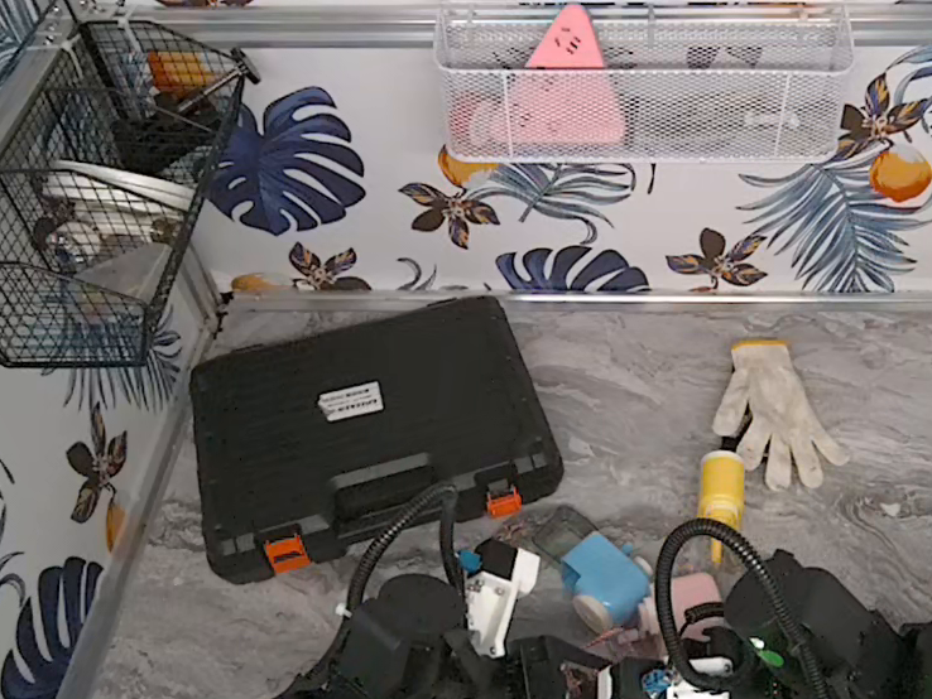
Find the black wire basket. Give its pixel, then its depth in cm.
(68, 234), 84.5 cm
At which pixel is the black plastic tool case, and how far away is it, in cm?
(312, 439), 101.5 cm
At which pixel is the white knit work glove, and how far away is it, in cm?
(783, 427), 108.2 cm
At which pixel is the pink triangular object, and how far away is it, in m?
(565, 95), 0.923 m
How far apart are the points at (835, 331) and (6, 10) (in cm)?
95.4
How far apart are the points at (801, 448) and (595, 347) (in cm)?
29.3
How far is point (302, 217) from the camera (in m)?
1.191
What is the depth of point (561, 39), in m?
0.905
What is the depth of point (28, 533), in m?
0.884
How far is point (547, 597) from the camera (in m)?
0.971
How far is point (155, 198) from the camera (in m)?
0.825
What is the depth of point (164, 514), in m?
1.043
